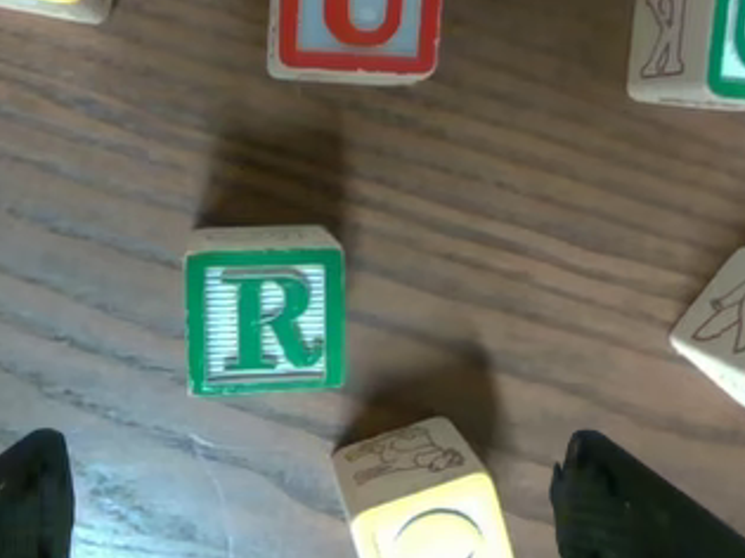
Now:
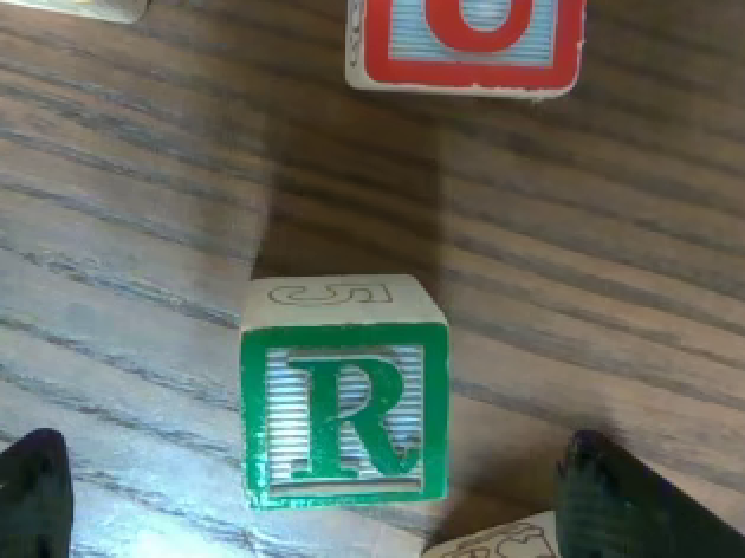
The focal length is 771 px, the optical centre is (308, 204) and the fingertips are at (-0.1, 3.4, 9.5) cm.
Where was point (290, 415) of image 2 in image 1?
[224, 322]
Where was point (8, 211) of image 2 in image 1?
out of view
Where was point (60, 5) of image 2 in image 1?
[44, 8]
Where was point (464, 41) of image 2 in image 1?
[352, 38]
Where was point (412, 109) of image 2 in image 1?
[320, 95]
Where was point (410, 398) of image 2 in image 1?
[315, 308]
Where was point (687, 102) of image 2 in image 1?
[533, 91]
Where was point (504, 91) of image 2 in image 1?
[382, 75]
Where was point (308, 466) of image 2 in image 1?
[237, 361]
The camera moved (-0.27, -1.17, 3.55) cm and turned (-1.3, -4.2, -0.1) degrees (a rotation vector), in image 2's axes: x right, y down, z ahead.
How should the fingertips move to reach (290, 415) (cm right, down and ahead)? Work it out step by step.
Match in image 1: (224, 322)
Lens distortion: small
With the camera's turn undone = (224, 322) rotated by (1.3, 4.2, 0.1) degrees = (281, 303)
Disparity in y = 303 − 415 = -112 px
Pixels from centre = 303 − 204 = 99 px
Depth = (focal length × move down − pixels from centre × move ahead) / disparity = (771 × (-1.17) − 99 × 3.55) / (-112) = (-902.07 − 351.45) / (-112) = -1253.52 / (-112) = 11.2 cm
Right of the camera = (x − centre x) × depth / focal length = (290 − 308) × 11.2 / 771 = -0.3 cm
Down from the camera = (y − centre y) × depth / focal length = (415 − 204) × 11.2 / 771 = 3.1 cm
From the fingertips = (right, down, depth) − fingertips = (-0.3, 3.1, 11.2) − (-0.1, 3.4, 9.5) = (-0.2, -0.3, 1.7) cm
If I closed now, would that point be between the fingertips? no
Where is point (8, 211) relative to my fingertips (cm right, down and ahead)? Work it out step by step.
Match in image 1: out of view, so can't triangulate
Depth ≈ 13.4 cm
Right of the camera = (x − centre x) × depth / focal length = (8 − 308) × 13.4 / 771 = -5.2 cm
Down from the camera = (y − centre y) × depth / focal length = (211 − 204) × 13.4 / 771 = 0.1 cm
From the fingertips = (right, down, depth) − fingertips = (-5.2, 0.1, 13.4) − (-0.1, 3.4, 9.5) = (-5.1, -3.3, 3.9) cm
If I closed now, would that point be between the fingertips? no
